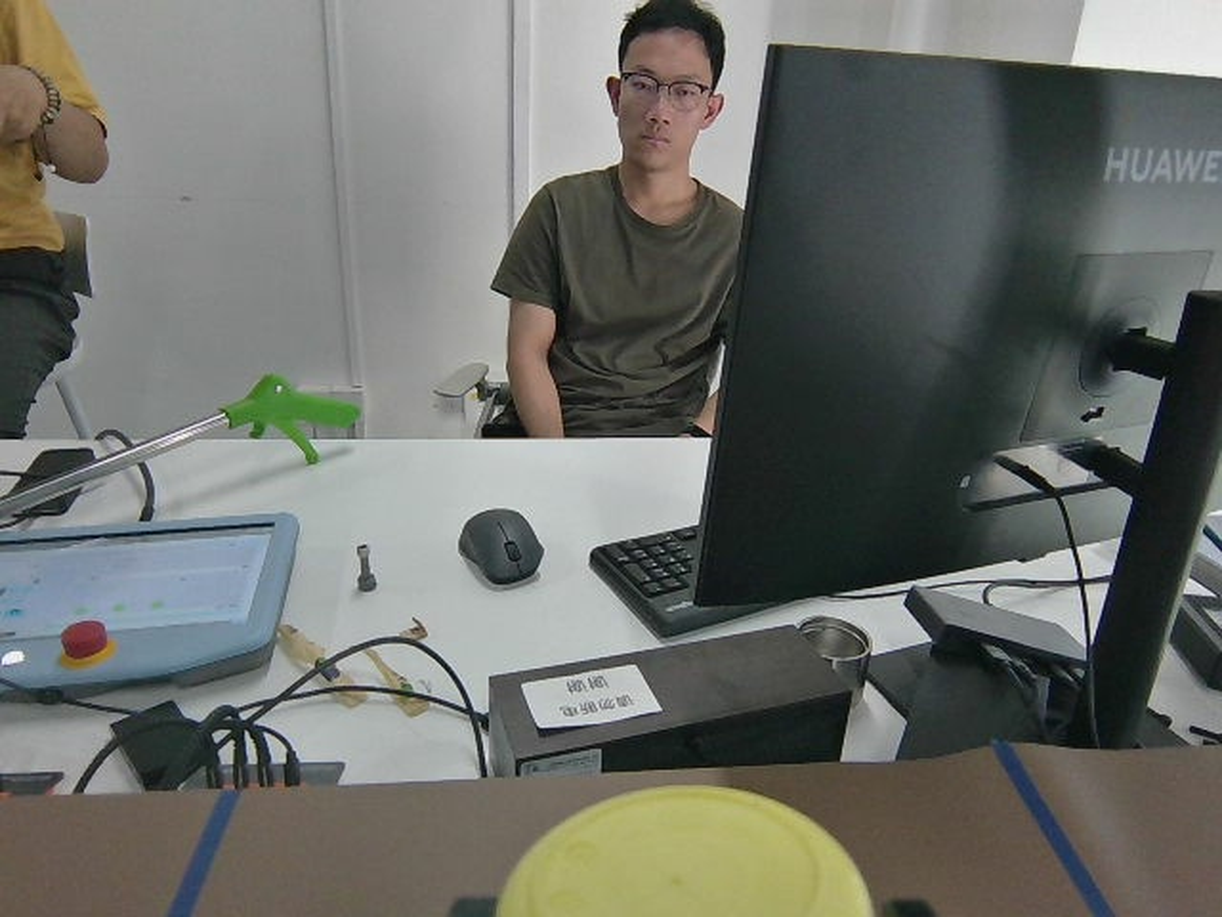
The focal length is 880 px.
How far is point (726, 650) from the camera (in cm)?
61.9
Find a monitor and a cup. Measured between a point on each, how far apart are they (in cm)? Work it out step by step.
Monitor: pixel (961, 228), depth ≈ 47.2 cm
Cup: pixel (837, 640), depth ≈ 67.9 cm
Difference across the image ≈ 26.4 cm
Depth difference = 67.9 − 47.2 = 20.7 cm
Straight-line distance = √(difference across the image² + depth difference²) = √(26.4² + 20.7²) = 33.5 cm
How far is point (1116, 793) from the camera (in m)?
0.453
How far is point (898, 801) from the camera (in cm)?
44.5
